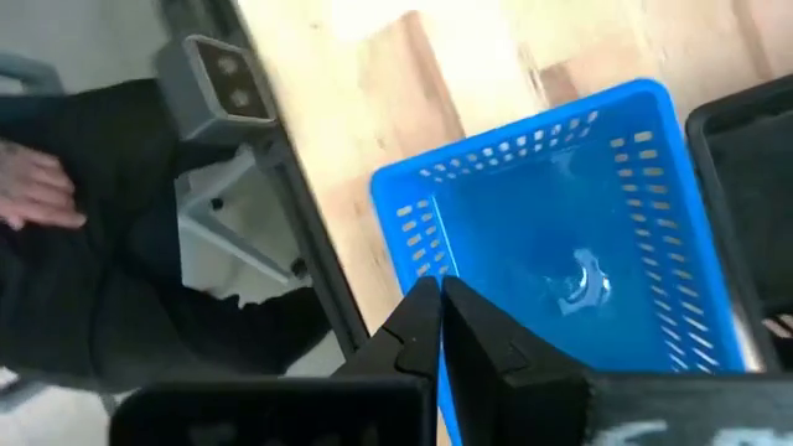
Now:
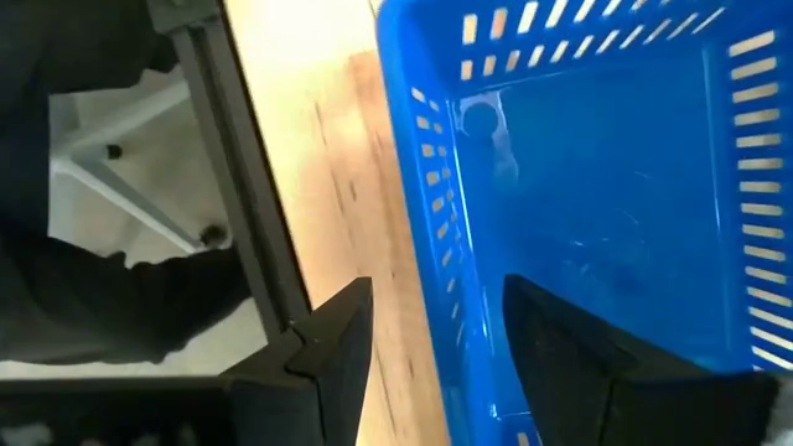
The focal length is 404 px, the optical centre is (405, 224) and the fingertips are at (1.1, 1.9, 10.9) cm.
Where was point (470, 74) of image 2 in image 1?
[442, 181]
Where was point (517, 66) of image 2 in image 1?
[469, 173]
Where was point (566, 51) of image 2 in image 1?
[497, 162]
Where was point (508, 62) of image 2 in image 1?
[464, 173]
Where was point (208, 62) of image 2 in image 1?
[289, 184]
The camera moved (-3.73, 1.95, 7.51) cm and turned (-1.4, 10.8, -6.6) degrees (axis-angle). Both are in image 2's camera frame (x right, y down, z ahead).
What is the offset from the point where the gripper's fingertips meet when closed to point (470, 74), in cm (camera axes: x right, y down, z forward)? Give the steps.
Same point in image 1: (442, 181)
Lens distortion: small
Corrected for the turn = (442, 181) rotated by (1.4, -10.8, 6.6) degrees = (371, 171)
Parallax in x = 371 - 470 = -99 px
Pixels from centre = 371 - 405 = -34 px
Depth = (focal length * move right - pixels from centre * move ahead) / parallax = (404 * (-3.73) - (-34) * 7.51) / (-99) = (-1506.92 - (-255.34)) / (-99) = -1251.58 / (-99) = 12.6 cm
Right of the camera = (x - centre x) * depth / focal length = (470 - 405) * 12.6 / 404 = 2.0 cm
Down from the camera = (y - centre y) * depth / focal length = (74 - 224) * 12.6 / 404 = -4.7 cm
From the fingertips = (right, down, depth) - fingertips = (2.0, -4.7, 12.6) - (1.1, 1.9, 10.9) = (0.9, -6.6, 1.7) cm
Between the fingers? no
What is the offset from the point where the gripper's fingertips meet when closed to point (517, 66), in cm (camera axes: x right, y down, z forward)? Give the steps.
Same point in image 1: (469, 173)
Lens distortion: small
Corrected for the turn = (469, 173) rotated by (1.4, -10.8, 6.6) degrees = (398, 167)
Parallax in x = 398 - 517 = -119 px
Pixels from centre = 398 - 405 = -7 px
Depth = (focal length * move right - pixels from centre * move ahead) / parallax = (404 * (-3.73) - (-7) * 7.51) / (-119) = (-1506.92 - (-52.57)) / (-119) = -1454.35 / (-119) = 12.2 cm
Right of the camera = (x - centre x) * depth / focal length = (517 - 405) * 12.2 / 404 = 3.4 cm
Down from the camera = (y - centre y) * depth / focal length = (66 - 224) * 12.2 / 404 = -4.8 cm
From the fingertips = (right, down, depth) - fingertips = (3.4, -4.8, 12.2) - (1.1, 1.9, 10.9) = (2.3, -6.7, 1.3) cm
Between the fingers? no
